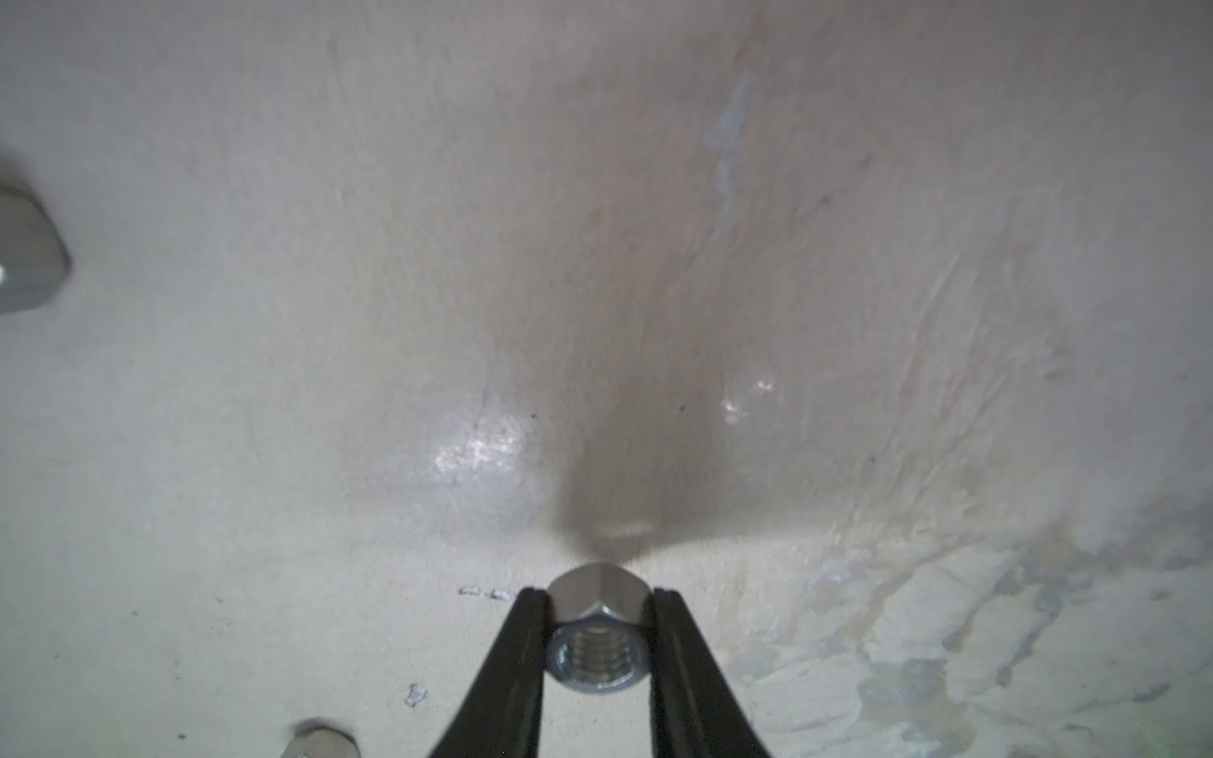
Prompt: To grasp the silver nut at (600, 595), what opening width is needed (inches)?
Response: roughly 0.8 in

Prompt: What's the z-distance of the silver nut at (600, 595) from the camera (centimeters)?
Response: roughly 8.7 cm

